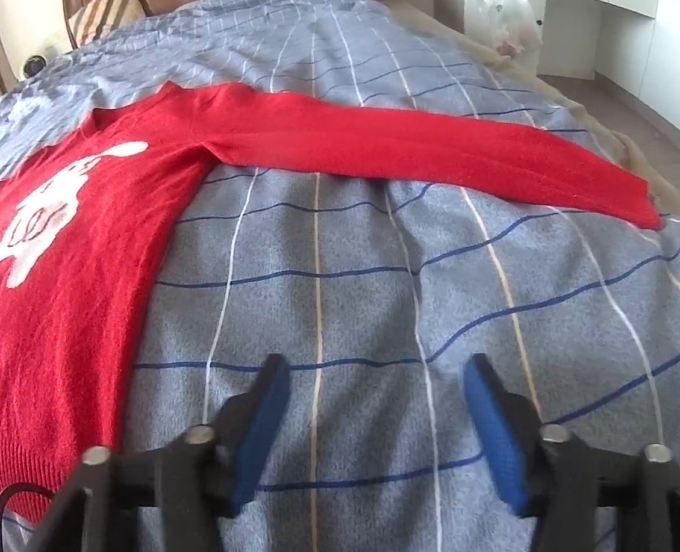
Input: Would you say the spot at [267, 146] is behind the spot at [302, 506], depth-wise, from the camera's view? Reply YES or NO.
Output: YES
Input: Nearer to camera: the spot at [344, 220], or the spot at [417, 395]?
Output: spot at [417, 395]
Input: Which is more close to camera, the spot at [72, 242] or the spot at [213, 364]?
Output: spot at [213, 364]
Input: What is the true 3D distance from the spot at [72, 242] to the spot at [267, 146]? (Unit: inches) Number only.
Output: 6.6
Input: Estimate, in the real 3D scene, the distance from the spot at [213, 364] to the spot at [411, 236]. (Unit: inches) Number only.
Output: 4.9
Input: depth of the spot at [411, 236]
(Unit: inches) Number only.
Output: 8.0
